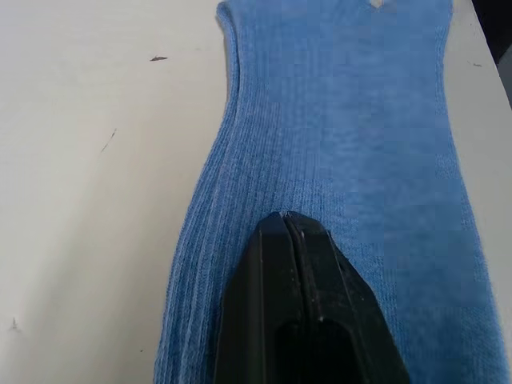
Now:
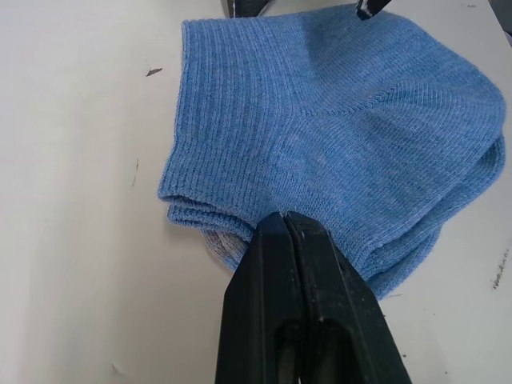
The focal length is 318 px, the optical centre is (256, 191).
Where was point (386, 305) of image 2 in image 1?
hidden
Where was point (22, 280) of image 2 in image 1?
out of view
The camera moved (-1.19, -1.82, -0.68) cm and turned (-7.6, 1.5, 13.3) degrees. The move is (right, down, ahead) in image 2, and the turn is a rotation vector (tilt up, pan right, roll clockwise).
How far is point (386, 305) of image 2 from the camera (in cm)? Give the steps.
In image 1: hidden, so can't triangulate
Depth by eye ≈ 9.9 cm
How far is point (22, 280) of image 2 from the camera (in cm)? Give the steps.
In image 1: out of view, so can't triangulate
Depth by eye ≈ 9.9 cm
